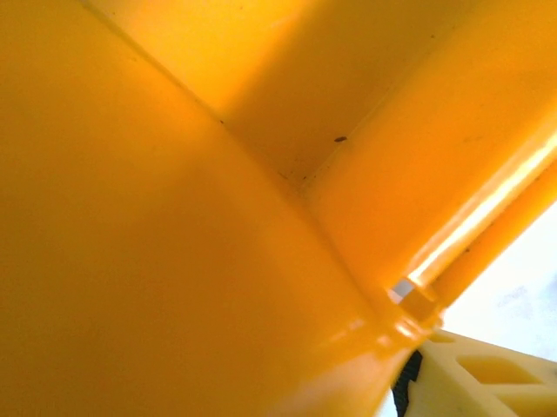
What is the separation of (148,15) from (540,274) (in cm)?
11.7

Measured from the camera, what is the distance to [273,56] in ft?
0.239

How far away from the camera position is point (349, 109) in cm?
7.6

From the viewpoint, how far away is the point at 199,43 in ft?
0.233

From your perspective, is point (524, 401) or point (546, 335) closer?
point (524, 401)

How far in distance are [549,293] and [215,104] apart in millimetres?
104

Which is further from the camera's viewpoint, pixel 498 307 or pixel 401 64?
pixel 498 307

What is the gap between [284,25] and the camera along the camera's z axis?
0.232 ft

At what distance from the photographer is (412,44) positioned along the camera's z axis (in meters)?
0.071

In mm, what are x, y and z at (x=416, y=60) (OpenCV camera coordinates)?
(30, -31, 70)

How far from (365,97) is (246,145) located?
28mm

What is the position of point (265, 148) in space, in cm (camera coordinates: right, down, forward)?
(-0.2, -1.4, 7.9)

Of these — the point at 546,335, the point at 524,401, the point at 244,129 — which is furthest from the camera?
the point at 546,335

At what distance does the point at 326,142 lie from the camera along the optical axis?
78mm

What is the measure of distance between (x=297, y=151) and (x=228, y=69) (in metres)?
0.023

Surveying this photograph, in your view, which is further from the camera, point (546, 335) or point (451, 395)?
point (546, 335)

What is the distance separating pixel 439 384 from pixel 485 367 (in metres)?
0.012

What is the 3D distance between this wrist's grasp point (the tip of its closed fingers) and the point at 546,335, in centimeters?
8.0

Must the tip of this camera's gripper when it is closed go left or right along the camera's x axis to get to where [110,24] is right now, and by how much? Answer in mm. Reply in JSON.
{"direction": "left", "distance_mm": 34}

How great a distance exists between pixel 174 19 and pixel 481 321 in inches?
4.34

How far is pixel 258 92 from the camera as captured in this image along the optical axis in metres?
0.075

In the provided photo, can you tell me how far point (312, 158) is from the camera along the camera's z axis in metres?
0.079

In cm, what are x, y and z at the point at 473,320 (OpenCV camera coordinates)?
(5.7, 3.1, 9.7)

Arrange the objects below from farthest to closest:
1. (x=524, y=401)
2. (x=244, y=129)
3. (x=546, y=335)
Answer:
(x=546, y=335) → (x=244, y=129) → (x=524, y=401)

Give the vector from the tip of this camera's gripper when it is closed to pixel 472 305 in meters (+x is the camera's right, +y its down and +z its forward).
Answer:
(0.055, -0.008, 0.002)

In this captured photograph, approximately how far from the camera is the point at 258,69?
74 millimetres
